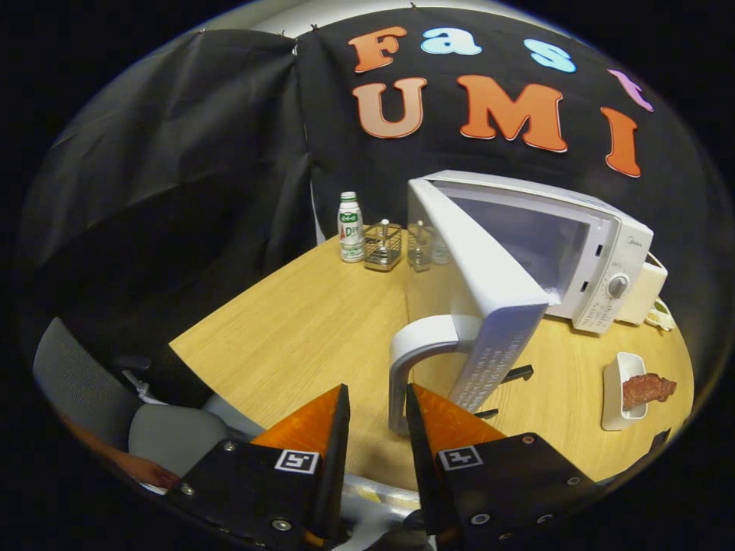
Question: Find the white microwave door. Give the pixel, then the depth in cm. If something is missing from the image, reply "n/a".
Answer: (487,303), 9 cm

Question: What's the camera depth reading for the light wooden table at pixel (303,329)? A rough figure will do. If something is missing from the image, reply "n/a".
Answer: Somewhere near 43 cm.

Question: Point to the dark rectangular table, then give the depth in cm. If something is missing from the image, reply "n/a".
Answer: n/a

